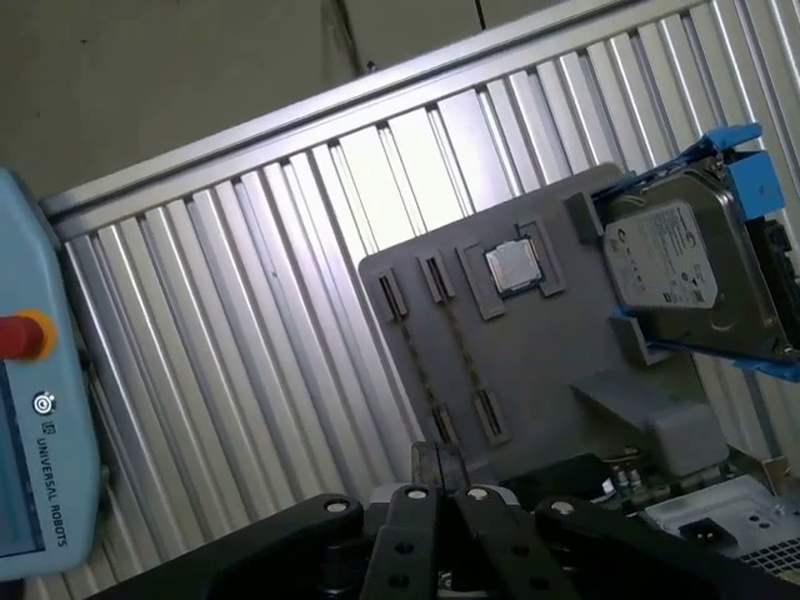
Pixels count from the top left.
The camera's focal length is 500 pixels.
Find the true width of the processor chip at <513, 261>.
Answer: approx. 3.4cm
How far is the processor chip at <513, 261> from where the picture was taken?
Answer: approx. 35.2cm
